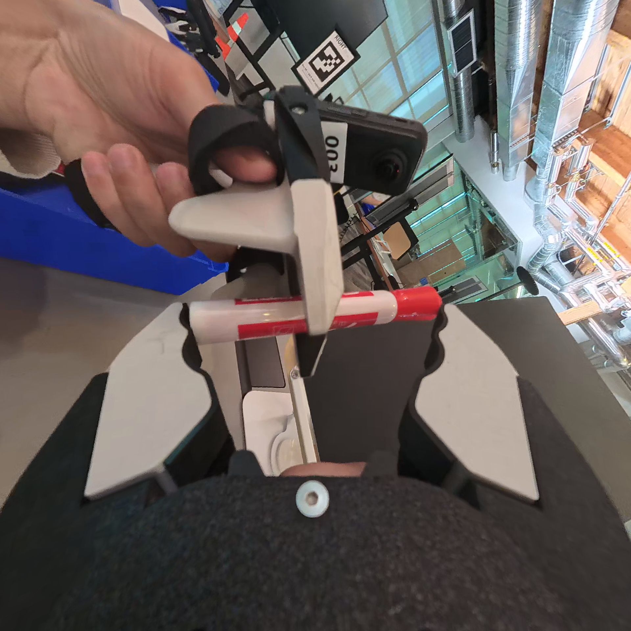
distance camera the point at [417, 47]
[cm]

444.5 cm.

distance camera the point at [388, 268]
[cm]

270.0 cm.

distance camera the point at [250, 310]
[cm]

10.9 cm.

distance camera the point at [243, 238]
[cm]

10.1 cm.

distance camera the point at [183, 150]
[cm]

14.7 cm.

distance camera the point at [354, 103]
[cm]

487.6 cm.

